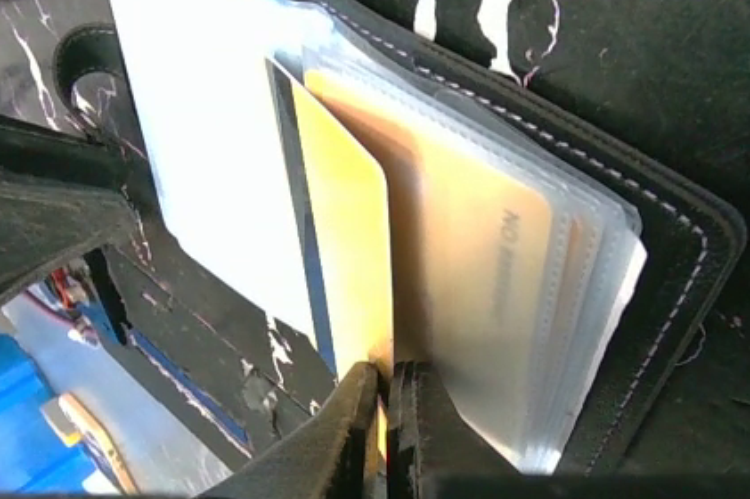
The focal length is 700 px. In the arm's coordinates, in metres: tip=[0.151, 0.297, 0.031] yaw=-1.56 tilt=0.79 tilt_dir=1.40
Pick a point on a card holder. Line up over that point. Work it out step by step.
Card holder: at (693, 234)
Going straight down, the gripper lands at: (444, 330)
Gap right in the image ~ 0.047 m
Gap up in the image ~ 0.056 m
Image right, in the arm's axes = (cos(yaw), sin(yaw)) = (cos(-1.56), sin(-1.56)) = (0.011, -1.000)
Image up, in the arm's axes = (-sin(yaw), cos(yaw)) = (1.000, 0.011)
Move = gap right * image right + gap up * image up = 0.047 * (0.011, -1.000) + 0.056 * (1.000, 0.011) = (0.057, -0.046) m
Goal = tip + move = (0.151, 0.297) + (0.057, -0.046) = (0.208, 0.251) m
Length of the move = sqrt(0.057**2 + (-0.046)**2) = 0.073 m
Lined up before moving (within 0.02 m)? 0.073 >= 0.02, so no
